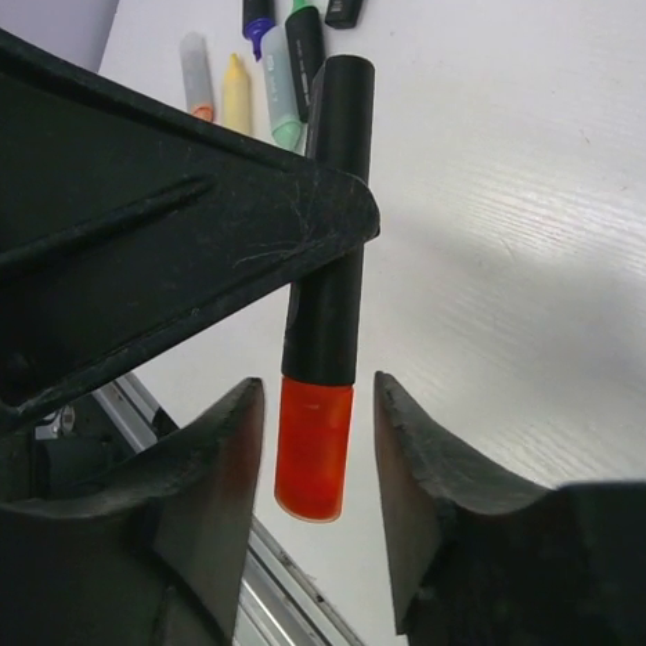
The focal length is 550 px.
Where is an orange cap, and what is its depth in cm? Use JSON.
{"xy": [314, 411], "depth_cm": 12.1}
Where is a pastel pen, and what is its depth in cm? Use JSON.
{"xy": [324, 300], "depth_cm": 12.1}
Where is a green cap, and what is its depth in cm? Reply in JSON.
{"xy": [299, 2], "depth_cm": 36.4}
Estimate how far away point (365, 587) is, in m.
0.301
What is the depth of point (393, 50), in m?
0.322
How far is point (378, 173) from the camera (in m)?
0.322
